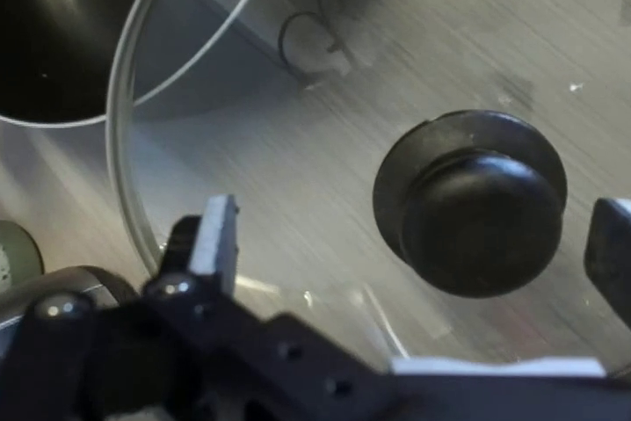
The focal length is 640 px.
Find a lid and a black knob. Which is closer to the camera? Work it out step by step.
Lid: pixel (457, 41), depth ≈ 29.9 cm
Black knob: pixel (468, 186), depth ≈ 17.9 cm
Depths: 17.9 < 29.9
Closer: black knob
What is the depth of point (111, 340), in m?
0.107
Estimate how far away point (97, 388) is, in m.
0.101
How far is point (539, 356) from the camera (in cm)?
29.2
